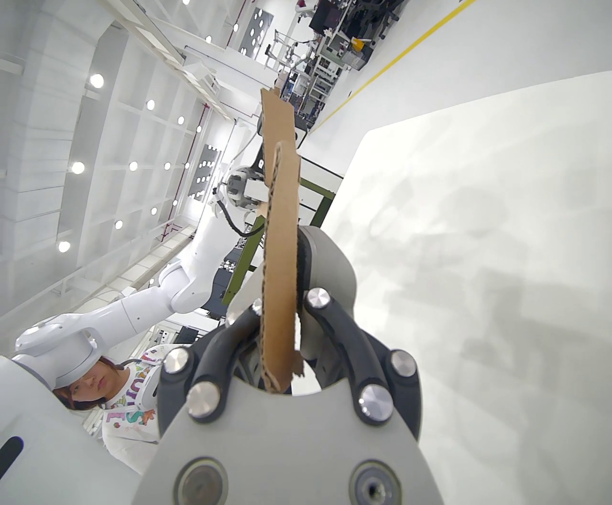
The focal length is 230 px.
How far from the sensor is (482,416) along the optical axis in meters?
0.154

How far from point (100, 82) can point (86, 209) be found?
6.989ft

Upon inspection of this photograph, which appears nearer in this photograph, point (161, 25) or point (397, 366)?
point (397, 366)

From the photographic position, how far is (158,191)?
5479 mm

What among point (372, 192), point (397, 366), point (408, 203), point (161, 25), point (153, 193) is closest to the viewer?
point (397, 366)

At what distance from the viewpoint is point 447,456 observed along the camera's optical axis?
0.163 meters

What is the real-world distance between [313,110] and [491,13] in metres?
3.110

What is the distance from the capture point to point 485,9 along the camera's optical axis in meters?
1.013

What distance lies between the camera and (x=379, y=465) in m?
0.046

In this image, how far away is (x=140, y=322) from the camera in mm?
482

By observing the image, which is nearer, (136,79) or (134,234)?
(136,79)

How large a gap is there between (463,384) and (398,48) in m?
2.443

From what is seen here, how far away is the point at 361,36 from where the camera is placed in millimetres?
2328

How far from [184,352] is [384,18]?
3.071 meters

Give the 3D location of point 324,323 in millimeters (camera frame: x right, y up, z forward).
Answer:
(8, -29, 77)

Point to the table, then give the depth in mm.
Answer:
(477, 239), 213 mm

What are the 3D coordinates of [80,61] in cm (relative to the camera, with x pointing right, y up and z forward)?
(-309.8, 246.0, 280.0)

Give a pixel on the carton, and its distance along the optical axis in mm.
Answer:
(279, 214), 89 mm

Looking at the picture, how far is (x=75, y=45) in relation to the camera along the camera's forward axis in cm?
260.9
